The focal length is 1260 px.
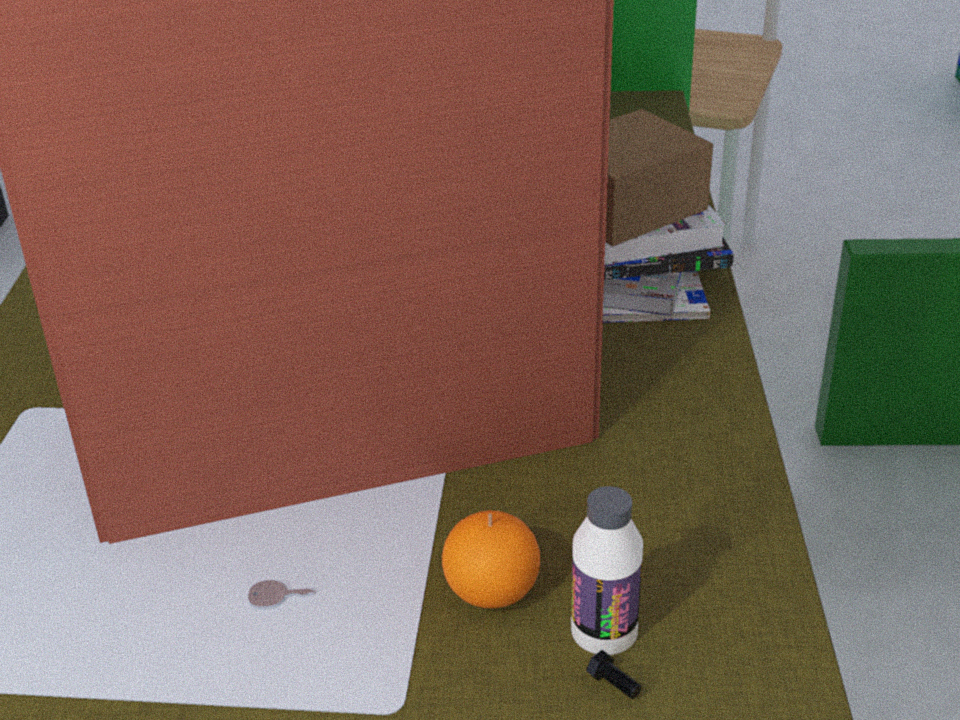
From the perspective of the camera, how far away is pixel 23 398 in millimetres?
1182

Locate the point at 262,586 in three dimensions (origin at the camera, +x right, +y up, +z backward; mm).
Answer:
(-166, -172, -962)

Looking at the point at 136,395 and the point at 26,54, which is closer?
the point at 26,54

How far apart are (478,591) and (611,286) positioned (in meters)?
0.448

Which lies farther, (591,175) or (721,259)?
(721,259)

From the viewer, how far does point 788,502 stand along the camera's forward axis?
1033 mm

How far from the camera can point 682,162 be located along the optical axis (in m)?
1.250

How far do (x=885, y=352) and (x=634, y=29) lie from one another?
730 millimetres

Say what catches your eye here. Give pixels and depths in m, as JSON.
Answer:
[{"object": "bolt", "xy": [612, 674], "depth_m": 0.871}, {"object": "key", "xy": [272, 594], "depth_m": 0.955}]

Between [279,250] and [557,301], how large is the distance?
9.09 inches

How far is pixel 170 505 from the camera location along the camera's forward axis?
1.008m

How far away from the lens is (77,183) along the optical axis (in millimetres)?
843

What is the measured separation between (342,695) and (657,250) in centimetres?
59.6

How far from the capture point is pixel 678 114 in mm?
1677

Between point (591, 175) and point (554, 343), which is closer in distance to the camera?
point (591, 175)

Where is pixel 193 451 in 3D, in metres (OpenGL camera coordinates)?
(-0.224, -0.071, -0.987)

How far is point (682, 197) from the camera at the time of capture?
4.179ft

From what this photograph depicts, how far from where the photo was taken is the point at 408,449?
1048 mm
